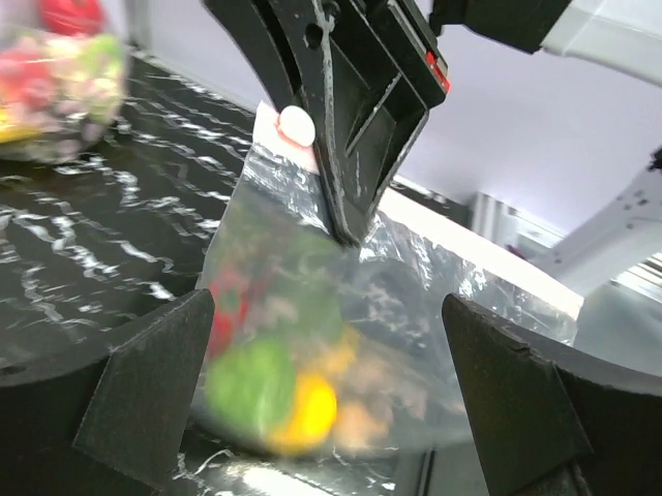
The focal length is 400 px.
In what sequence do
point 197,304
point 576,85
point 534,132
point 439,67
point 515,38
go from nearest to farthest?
point 197,304, point 439,67, point 515,38, point 576,85, point 534,132

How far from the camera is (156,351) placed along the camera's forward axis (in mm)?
101

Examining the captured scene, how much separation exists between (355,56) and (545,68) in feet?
1.833

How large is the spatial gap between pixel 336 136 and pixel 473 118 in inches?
24.24

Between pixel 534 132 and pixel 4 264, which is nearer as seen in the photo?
pixel 4 264

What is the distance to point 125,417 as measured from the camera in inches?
3.36

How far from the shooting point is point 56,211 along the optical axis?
1.734 feet

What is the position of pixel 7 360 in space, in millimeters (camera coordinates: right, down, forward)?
(-346, 116, 425)

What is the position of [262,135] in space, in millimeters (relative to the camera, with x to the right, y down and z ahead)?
(-27, -45, 156)

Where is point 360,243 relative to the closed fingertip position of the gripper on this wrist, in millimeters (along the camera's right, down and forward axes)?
(13, -23, 10)

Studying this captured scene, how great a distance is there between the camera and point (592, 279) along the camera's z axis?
41.0 centimetres

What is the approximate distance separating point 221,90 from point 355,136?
667 millimetres

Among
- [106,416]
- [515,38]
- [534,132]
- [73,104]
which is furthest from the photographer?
[534,132]

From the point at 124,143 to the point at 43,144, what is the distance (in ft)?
0.353

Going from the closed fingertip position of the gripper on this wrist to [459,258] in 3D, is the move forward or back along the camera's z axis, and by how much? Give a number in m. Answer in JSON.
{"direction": "forward", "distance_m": 0.059}

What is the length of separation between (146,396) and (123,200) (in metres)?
0.542

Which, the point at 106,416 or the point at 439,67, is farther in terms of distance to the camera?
the point at 439,67

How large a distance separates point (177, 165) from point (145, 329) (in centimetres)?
57.7

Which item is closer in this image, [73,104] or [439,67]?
[439,67]

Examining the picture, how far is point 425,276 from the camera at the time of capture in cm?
20.1

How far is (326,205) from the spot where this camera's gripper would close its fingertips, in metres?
0.040

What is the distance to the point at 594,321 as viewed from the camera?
0.702 m

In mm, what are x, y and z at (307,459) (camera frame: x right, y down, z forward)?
(-28, 238, 459)

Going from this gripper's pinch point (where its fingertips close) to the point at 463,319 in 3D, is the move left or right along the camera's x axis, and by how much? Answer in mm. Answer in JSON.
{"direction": "right", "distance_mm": 45}

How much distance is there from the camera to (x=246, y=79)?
29.79 inches

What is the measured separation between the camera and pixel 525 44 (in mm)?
223

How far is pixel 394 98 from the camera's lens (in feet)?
0.607
